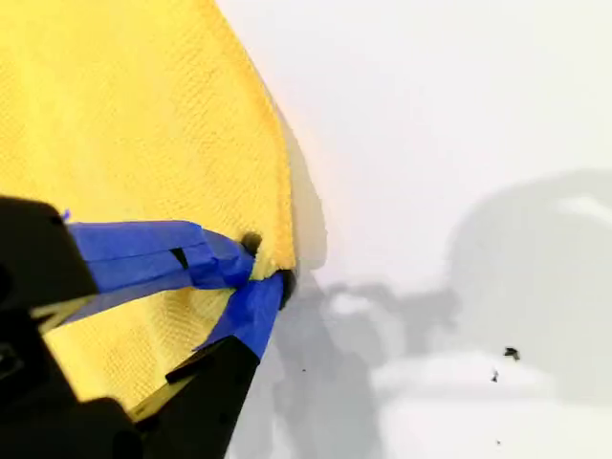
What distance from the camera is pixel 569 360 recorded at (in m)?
0.13

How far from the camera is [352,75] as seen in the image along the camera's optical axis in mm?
148

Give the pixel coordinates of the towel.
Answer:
(123, 116)

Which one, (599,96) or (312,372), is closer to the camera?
(599,96)

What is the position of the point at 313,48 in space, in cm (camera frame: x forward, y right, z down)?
(15.2, 0.1, -6.3)

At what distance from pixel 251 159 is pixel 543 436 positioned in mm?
128

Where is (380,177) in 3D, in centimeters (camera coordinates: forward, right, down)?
(14.8, 2.4, -1.8)

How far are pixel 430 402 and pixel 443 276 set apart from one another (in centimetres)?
4.4

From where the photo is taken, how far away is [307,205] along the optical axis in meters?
0.16

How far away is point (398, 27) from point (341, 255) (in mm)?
79

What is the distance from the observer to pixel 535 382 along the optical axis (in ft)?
0.44

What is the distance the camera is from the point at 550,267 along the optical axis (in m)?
0.13

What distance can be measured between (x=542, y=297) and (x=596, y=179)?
0.122ft

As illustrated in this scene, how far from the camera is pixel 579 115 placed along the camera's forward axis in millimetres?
122

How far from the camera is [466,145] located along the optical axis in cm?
13.6

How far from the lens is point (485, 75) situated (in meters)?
0.13
